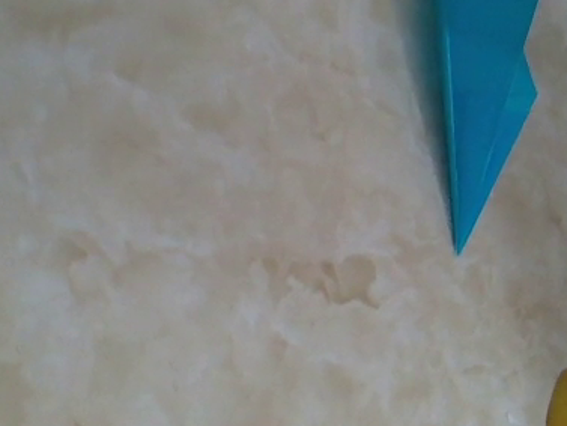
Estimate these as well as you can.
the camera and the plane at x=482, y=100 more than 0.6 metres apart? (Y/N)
N.

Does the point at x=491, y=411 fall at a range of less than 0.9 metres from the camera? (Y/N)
Y.

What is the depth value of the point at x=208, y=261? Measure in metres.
0.266 metres.

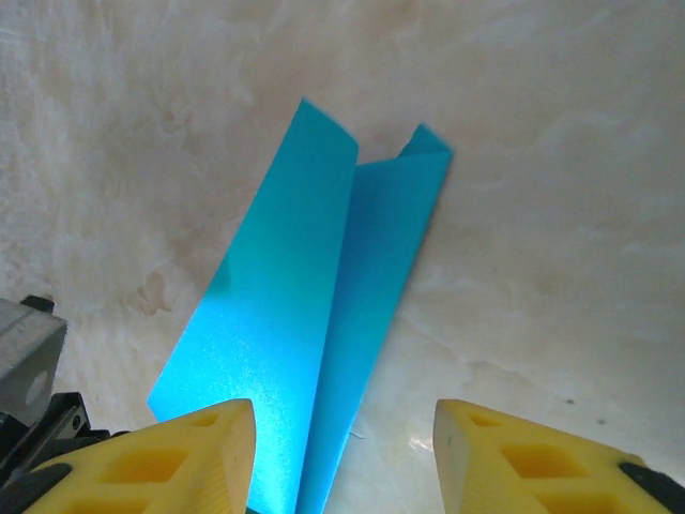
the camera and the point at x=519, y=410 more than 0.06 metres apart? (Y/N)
Y.

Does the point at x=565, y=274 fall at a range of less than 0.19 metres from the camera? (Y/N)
Y.

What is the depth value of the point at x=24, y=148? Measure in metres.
0.420 metres.

